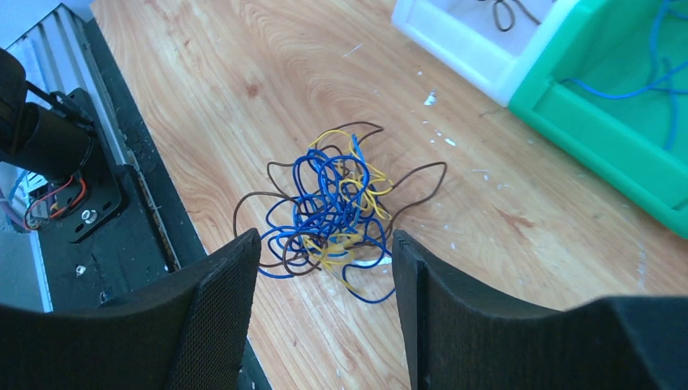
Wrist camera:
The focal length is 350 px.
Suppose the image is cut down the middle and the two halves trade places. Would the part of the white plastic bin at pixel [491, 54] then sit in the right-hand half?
no

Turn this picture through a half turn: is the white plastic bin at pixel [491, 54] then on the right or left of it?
left

